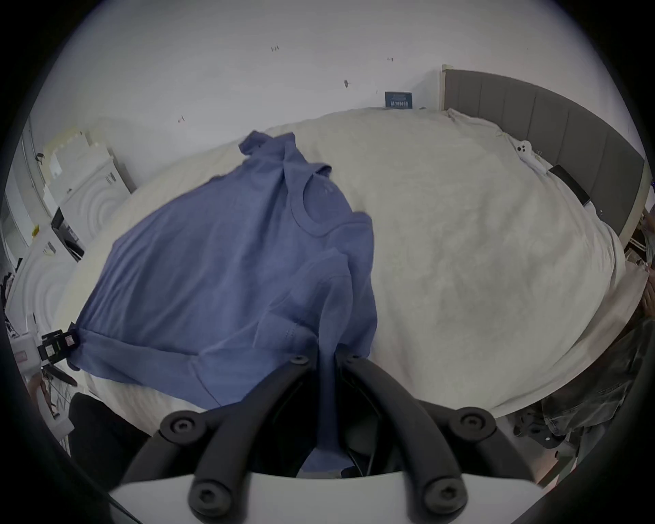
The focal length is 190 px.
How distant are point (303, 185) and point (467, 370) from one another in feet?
0.97

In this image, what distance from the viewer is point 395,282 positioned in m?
0.18

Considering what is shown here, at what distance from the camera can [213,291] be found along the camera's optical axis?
196 mm

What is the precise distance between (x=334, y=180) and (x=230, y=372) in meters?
0.30

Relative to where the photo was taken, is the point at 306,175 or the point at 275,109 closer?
the point at 306,175

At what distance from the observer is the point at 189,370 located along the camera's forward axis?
139 mm

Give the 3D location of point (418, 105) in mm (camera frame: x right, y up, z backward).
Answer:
(554, 964, -846)

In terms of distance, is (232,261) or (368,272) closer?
(368,272)

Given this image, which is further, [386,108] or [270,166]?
[386,108]

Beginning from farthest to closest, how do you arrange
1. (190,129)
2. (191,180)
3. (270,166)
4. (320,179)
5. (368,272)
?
(190,129), (191,180), (270,166), (320,179), (368,272)

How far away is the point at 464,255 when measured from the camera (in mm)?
181

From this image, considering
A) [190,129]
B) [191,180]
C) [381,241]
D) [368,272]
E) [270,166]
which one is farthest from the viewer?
[190,129]

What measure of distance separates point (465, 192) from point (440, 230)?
122 mm

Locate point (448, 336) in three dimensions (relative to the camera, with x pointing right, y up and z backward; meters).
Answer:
(0.102, -0.063, -0.136)

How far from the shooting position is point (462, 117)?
22.42 inches

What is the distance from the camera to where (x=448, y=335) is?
13.7cm

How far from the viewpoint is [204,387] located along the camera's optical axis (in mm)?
130

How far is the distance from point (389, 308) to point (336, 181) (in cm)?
23.1

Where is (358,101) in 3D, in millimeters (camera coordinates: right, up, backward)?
(176, 914, -845)

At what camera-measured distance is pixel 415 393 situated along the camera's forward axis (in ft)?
0.38

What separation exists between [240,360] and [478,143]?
719 mm

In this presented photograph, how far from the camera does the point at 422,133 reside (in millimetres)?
449
